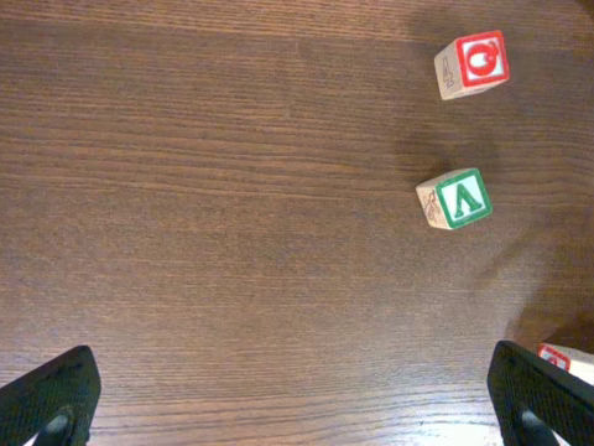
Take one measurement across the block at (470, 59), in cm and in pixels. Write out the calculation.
True size ≈ 3.3 cm
Edge pixels: (466, 36), (477, 92)
Size in the image = sqrt((477 - 466)^2 + (92 - 36)^2) = 57 px
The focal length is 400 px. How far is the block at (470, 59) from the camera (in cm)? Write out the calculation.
Depth = focal length * true size / size in the image = 400 * 3.3 / 57 = 23.2 cm
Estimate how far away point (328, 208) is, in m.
0.269
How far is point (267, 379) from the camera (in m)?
0.271
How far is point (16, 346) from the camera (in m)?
0.258
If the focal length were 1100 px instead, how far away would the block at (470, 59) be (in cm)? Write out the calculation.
Depth = focal length * true size / size in the image = 1100 * 3.3 / 57 = 63.7 cm
